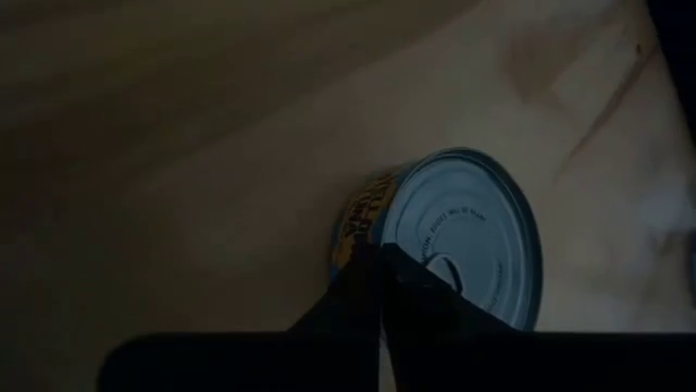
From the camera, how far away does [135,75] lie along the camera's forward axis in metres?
0.101

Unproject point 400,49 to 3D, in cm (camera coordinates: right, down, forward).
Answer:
(2.2, -6.6, 15.5)

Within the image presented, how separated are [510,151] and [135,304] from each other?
0.181m

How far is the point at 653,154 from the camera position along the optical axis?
0.953 feet

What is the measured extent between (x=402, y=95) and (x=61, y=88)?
11.8 centimetres

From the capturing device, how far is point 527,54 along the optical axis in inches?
8.16

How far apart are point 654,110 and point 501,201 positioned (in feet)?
0.851

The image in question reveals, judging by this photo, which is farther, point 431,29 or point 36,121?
point 431,29

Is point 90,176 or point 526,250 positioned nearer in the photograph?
point 90,176

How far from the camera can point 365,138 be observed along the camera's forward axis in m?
0.141

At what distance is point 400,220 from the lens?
123 millimetres

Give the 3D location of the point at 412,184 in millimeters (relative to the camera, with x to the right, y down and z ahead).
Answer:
(22, -5, 127)

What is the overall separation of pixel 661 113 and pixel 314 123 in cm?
34.4

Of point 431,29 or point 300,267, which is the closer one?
point 300,267

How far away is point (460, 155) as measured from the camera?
13.9 centimetres

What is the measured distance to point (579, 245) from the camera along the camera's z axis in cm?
21.7

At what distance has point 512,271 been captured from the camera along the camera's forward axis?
0.500 ft
